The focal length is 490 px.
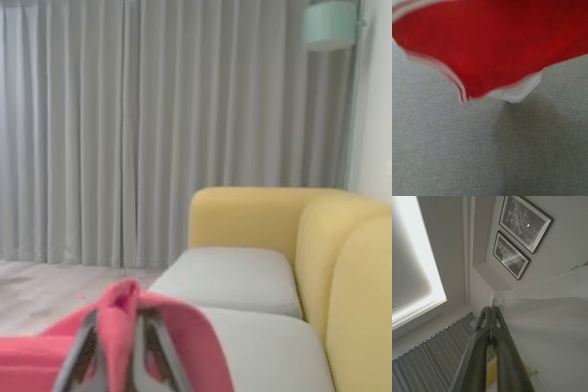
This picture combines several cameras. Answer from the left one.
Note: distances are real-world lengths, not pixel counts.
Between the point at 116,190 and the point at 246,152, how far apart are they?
96.0cm

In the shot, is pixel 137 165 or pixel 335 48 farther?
pixel 137 165

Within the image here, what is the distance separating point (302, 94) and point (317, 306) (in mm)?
2167

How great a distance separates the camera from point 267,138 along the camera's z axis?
11.574 feet

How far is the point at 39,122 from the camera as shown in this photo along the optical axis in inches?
147.26

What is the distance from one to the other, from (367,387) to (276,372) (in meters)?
0.25

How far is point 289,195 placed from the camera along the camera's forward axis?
8.934 ft

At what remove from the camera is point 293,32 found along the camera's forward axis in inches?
137.07

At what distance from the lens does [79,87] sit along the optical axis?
3.69 m

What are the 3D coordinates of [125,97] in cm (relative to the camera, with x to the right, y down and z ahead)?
(-51.0, -69.3, 364.4)

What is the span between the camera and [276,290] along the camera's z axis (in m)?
1.83

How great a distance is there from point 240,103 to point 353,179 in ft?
2.94

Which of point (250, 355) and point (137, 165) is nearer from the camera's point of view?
point (250, 355)

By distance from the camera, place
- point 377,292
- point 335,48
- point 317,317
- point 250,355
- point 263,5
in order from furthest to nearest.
point 263,5
point 335,48
point 317,317
point 250,355
point 377,292

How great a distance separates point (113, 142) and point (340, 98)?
5.036 ft

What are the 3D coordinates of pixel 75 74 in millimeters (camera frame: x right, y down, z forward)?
(-880, -877, 3687)

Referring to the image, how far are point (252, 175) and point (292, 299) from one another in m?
1.85

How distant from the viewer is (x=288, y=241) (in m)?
2.66

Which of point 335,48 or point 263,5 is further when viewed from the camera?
point 263,5

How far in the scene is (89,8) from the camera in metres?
3.65

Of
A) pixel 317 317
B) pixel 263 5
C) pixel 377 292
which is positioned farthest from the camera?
pixel 263 5

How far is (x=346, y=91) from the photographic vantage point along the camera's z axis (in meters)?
3.46

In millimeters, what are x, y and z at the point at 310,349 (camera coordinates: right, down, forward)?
(286, 383, 1242)
